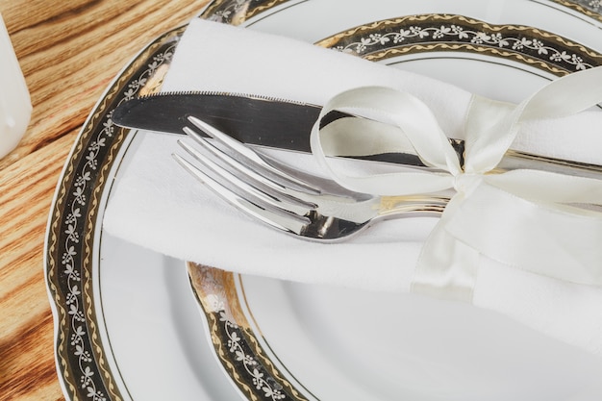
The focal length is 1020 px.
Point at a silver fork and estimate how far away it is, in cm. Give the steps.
Location: (290, 190)
Edge pixels: (173, 156), (437, 215)
Apparent span = √((437 − 173)² + (215 − 156)²) = 271 px
Actual span ≈ 9.3 cm
Depth = focal length × actual span / apparent span = 1020 × 9.3 / 271 = 35.0 cm
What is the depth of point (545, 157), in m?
0.352
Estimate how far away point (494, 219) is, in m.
0.327
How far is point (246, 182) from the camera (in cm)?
35.1
